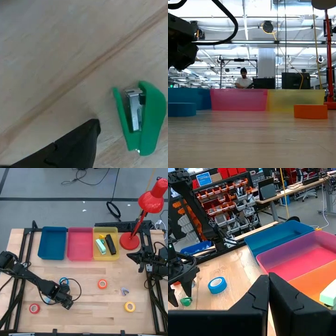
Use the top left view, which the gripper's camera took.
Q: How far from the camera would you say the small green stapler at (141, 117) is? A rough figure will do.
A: Roughly 0.09 meters from the viewpoint.
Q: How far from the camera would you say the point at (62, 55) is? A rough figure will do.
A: Roughly 0.09 meters from the viewpoint.
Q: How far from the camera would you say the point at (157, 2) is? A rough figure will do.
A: Roughly 0.09 meters from the viewpoint.
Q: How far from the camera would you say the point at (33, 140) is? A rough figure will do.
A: Roughly 0.10 meters from the viewpoint.
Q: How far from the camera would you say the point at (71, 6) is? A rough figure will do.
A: Roughly 0.09 meters from the viewpoint.
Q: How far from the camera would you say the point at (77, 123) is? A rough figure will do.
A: Roughly 0.10 meters from the viewpoint.
